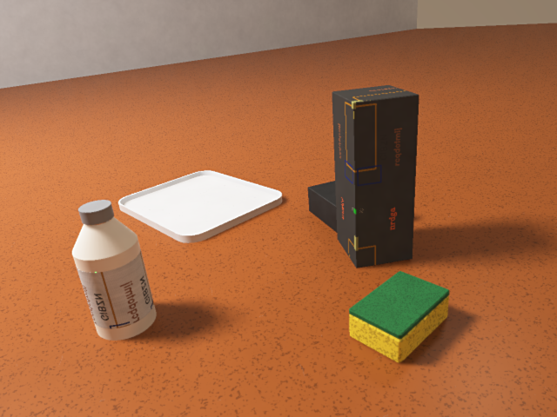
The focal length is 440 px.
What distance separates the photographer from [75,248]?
1.378 ft

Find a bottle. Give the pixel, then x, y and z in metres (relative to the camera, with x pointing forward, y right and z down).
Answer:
(112, 274), at (0.417, -0.158, 0.063)

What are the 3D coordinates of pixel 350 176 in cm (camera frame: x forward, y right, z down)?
(49.8, 8.2, -3.6)

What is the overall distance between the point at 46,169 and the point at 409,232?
89.2 centimetres

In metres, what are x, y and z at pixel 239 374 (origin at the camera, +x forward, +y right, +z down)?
(0.388, -0.034, 0.148)

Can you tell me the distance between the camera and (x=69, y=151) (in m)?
1.191

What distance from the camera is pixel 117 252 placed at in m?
0.414

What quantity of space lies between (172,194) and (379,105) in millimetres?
473

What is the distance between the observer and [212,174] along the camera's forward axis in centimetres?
88.5

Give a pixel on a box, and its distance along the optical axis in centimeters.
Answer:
(375, 172), 48.4 centimeters

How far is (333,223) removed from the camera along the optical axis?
620 mm

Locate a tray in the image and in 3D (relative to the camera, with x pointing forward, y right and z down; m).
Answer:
(199,205), at (0.749, -0.135, -0.005)

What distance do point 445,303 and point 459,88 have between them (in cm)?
132.7

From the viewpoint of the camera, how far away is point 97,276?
1.360 ft

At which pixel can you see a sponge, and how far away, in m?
[399, 314], 0.393 m

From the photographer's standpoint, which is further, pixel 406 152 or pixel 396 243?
pixel 396 243

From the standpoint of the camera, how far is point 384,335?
383 millimetres

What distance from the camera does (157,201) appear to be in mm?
781

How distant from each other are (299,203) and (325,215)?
9.2cm

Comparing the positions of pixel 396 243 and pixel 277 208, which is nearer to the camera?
pixel 396 243

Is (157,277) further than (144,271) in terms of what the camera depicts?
Yes
